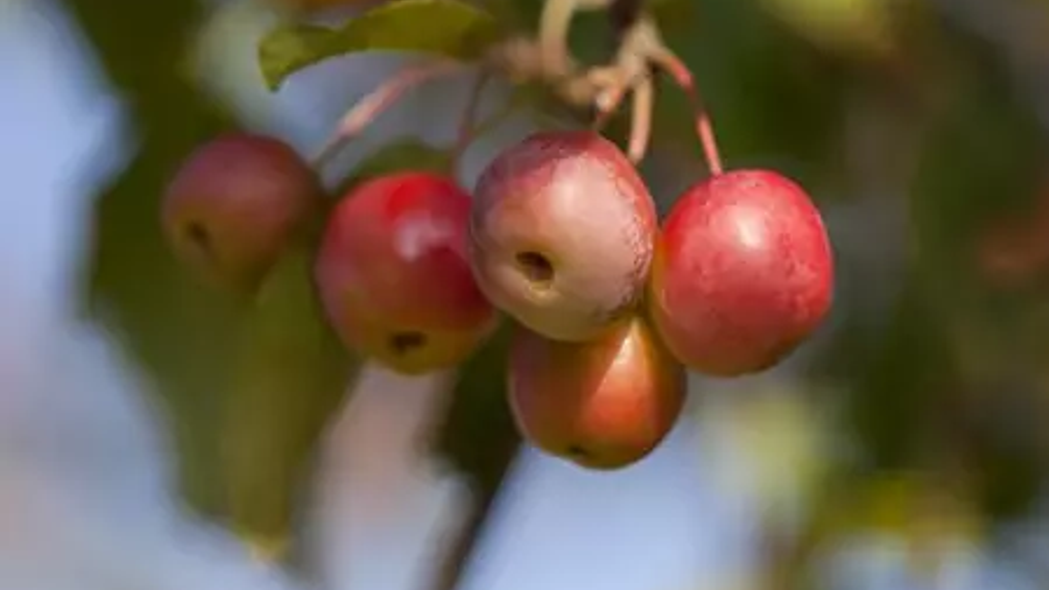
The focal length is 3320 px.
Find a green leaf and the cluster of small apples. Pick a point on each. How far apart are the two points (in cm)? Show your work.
Green leaf: at (164, 306), depth ~ 51.6 cm
Cluster of small apples: at (532, 276), depth ~ 37.3 cm
Offset across the image ~ 6.0 cm
Depth offset = 51.6 - 37.3 = 14.3 cm
Distance = sqrt(offset across the image**2 + depth offset**2) = sqrt(6.0**2 + 14.3**2) = 15.5 cm
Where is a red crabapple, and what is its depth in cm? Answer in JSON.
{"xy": [562, 234], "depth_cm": 36.3}
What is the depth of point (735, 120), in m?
0.483
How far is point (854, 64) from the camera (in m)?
0.571
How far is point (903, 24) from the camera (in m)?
0.579
